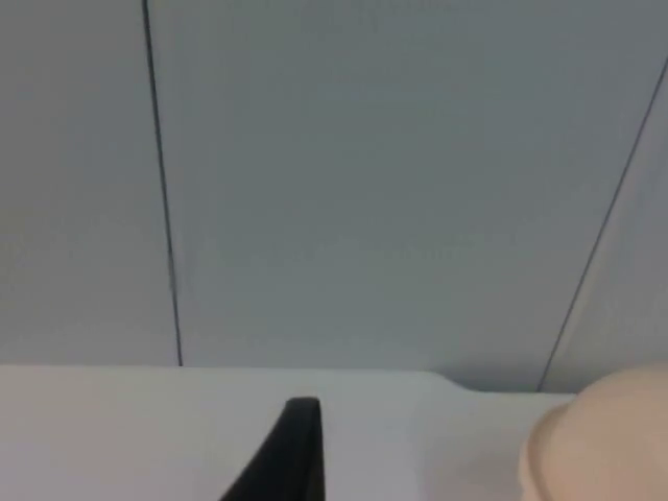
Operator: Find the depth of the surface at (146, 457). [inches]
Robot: Its depth is about 22.9 in.
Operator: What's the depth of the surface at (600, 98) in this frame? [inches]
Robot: I'd estimate 20.2 in.
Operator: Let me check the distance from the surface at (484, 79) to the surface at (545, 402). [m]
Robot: I'd say 0.361 m.
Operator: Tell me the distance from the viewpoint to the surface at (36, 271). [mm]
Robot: The camera is 586 mm from the surface at (36, 271).
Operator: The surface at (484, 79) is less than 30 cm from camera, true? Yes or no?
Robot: No
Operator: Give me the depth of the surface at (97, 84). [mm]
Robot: It's about 479 mm away.
